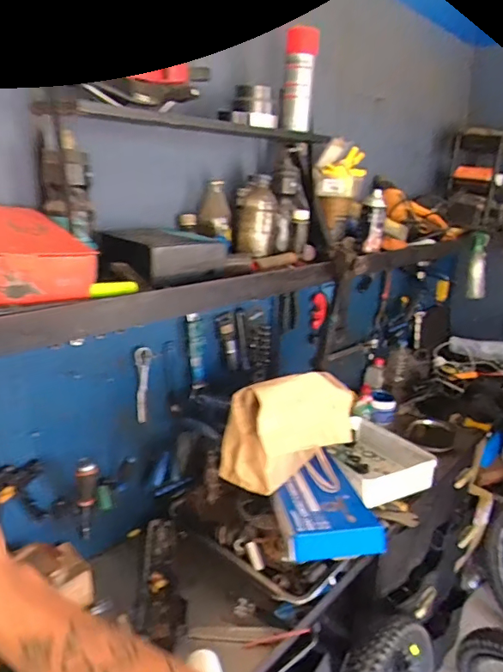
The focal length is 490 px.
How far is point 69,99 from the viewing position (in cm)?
65.7

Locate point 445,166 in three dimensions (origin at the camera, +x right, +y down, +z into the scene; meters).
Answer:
(0.691, -0.605, 1.744)

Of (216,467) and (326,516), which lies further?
(216,467)

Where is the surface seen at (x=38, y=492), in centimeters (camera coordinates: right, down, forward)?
(-39.8, 29.2, 91.1)

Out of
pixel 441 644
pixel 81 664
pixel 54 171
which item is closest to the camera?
pixel 81 664

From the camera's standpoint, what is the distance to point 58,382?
2.924 feet

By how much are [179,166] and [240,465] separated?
62.4cm

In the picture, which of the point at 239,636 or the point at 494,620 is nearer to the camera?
the point at 239,636

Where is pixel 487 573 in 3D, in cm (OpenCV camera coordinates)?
(99.1, 99.4, 204.7)

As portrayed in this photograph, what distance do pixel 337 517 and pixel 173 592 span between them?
36.9 cm

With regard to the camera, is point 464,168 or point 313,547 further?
point 464,168

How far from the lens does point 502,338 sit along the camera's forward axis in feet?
6.773

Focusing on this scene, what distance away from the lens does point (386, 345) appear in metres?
1.847

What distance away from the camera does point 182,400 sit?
112.4 centimetres

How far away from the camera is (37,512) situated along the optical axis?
918mm

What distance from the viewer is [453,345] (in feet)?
6.727

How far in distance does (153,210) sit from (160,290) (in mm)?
343

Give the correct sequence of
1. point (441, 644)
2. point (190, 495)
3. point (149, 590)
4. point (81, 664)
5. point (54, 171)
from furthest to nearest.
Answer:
point (441, 644)
point (190, 495)
point (149, 590)
point (54, 171)
point (81, 664)

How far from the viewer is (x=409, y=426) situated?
1.795 metres

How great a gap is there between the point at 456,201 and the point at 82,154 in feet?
4.496

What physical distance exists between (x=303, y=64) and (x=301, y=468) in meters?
0.826

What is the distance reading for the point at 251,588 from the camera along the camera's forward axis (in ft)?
3.209

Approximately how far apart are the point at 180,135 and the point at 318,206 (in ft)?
1.244
